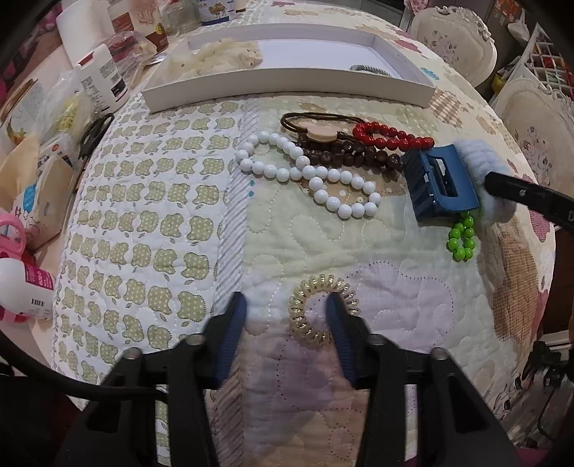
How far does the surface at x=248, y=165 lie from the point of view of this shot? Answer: Close to 0.150 meters.
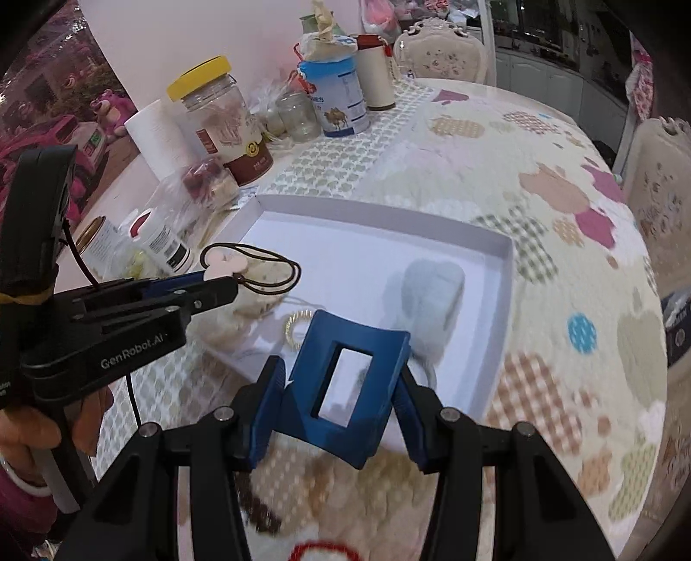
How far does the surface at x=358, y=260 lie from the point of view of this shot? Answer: Close to 0.277 meters.
